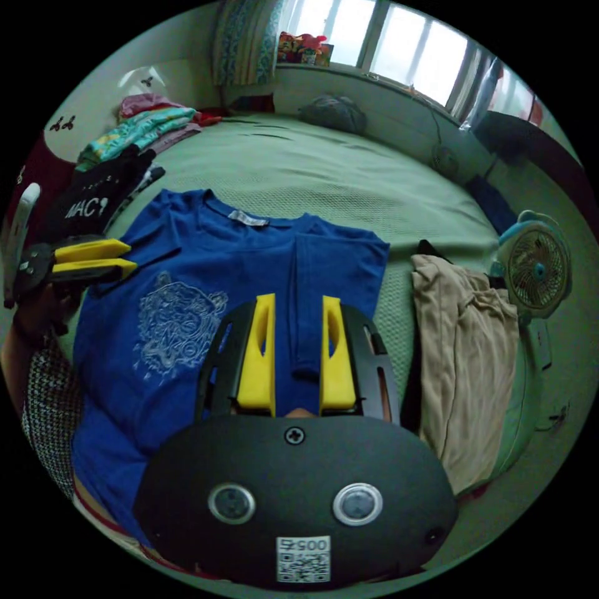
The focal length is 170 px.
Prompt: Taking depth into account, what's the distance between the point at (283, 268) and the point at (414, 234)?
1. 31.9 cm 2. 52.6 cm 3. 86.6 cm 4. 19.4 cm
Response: 1.

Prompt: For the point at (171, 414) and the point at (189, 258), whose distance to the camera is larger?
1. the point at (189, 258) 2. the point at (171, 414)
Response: 1.

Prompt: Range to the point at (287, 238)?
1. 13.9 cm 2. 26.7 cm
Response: 2.

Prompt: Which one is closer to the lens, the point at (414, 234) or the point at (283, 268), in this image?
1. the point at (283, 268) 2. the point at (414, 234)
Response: 1.

